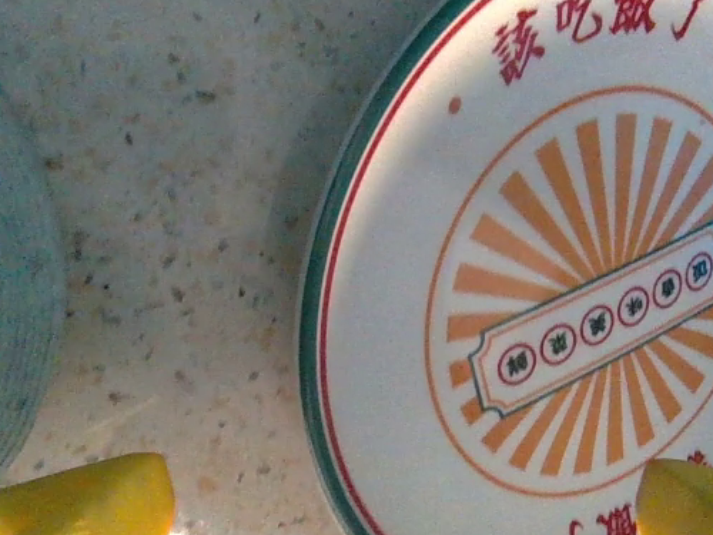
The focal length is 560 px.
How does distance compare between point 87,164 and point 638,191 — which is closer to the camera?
point 87,164

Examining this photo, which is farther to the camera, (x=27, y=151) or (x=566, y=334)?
(x=566, y=334)

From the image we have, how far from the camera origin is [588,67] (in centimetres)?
12.3

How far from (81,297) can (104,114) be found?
0.033 metres

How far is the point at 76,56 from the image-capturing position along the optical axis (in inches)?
3.83

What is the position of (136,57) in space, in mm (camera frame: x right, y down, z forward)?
(-38, -36, 100)

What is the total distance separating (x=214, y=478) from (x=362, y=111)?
8.4cm

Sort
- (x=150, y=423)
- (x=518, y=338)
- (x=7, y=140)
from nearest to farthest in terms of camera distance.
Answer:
(x=7, y=140)
(x=150, y=423)
(x=518, y=338)

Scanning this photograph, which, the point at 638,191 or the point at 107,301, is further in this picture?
the point at 638,191

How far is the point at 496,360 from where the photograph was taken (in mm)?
135

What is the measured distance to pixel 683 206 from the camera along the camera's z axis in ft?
0.474

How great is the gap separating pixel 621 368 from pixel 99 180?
13.6cm

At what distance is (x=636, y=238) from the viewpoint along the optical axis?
0.141 m

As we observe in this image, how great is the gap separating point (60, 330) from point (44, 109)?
0.038 meters

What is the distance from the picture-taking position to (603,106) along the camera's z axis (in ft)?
0.420

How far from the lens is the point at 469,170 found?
0.120m

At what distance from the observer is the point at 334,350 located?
0.358 feet

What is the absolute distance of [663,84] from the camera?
0.432 feet

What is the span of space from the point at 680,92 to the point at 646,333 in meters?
0.065

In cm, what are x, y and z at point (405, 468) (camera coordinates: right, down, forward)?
(1.2, 4.7, 12.8)

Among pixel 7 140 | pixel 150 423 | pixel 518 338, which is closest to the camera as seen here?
pixel 7 140

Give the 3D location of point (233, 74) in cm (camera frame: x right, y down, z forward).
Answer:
(-2.3, -3.6, 10.6)

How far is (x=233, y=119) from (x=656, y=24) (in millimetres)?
97
